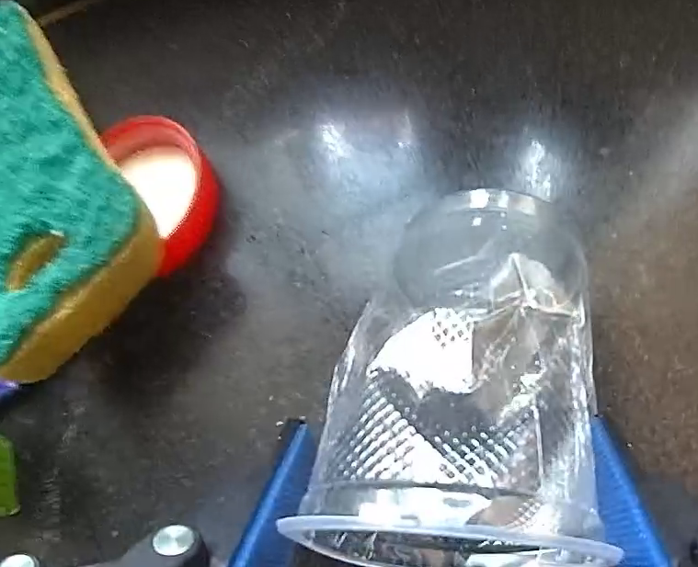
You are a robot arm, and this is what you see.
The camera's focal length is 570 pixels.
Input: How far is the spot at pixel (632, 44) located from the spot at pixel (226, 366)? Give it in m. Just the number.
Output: 0.174
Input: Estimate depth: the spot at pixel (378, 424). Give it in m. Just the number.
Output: 0.100
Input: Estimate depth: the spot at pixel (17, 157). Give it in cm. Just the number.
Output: 13.0
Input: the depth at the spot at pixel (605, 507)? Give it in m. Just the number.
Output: 0.091
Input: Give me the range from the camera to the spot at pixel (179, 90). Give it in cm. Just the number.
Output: 19.5
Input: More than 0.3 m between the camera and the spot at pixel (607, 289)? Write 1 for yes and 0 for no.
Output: 0
